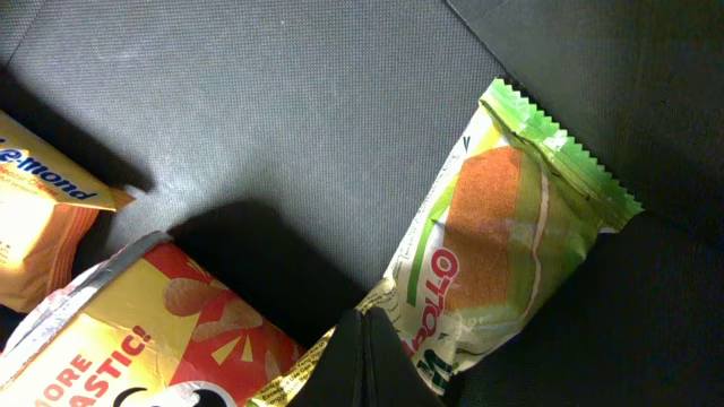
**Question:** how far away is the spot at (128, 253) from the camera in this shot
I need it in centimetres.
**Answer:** 9.6 cm

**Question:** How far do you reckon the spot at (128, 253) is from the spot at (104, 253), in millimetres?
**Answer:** 53 mm

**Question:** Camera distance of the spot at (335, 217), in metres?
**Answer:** 0.129 m

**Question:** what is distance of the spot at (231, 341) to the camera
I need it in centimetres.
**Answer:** 10.0 cm

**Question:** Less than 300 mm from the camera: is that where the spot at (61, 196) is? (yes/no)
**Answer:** yes

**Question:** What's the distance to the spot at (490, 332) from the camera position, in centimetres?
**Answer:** 9.9 cm

